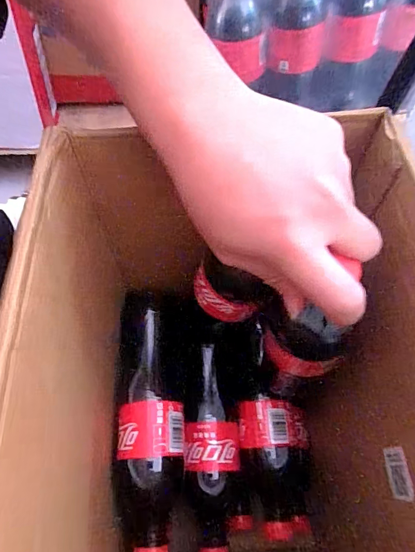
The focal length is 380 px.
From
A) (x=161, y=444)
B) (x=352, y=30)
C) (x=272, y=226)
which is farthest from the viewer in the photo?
(x=352, y=30)

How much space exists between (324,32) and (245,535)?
22.99 inches

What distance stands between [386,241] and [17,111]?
538 mm

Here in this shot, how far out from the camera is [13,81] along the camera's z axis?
49.7 cm

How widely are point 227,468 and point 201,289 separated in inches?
7.87

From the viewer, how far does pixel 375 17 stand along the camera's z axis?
475 mm

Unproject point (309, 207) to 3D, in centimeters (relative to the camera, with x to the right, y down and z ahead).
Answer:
(4.8, -3.3, 18.1)

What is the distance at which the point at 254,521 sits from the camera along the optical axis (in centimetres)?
37.1

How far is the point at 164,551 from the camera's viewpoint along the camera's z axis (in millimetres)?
310

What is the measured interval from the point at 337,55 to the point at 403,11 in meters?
0.088

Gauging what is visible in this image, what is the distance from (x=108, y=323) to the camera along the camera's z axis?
350 mm

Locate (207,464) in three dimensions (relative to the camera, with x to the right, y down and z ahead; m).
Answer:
(-0.002, 0.188, 0.381)

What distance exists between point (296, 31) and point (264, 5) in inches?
2.24

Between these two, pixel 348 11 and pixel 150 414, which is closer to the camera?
pixel 150 414

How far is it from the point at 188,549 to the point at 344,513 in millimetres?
148

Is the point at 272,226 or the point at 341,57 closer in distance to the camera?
the point at 272,226

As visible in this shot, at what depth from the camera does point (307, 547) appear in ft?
1.145

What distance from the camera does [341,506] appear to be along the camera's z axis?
0.361 metres

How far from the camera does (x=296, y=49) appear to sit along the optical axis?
0.504 metres

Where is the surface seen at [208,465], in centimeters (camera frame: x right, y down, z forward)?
(-0.1, 18.9, 38.1)

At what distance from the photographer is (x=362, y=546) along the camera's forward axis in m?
0.337

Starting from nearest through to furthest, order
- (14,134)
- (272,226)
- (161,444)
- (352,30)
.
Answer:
(272,226) → (161,444) → (352,30) → (14,134)

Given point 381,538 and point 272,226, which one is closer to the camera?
point 272,226
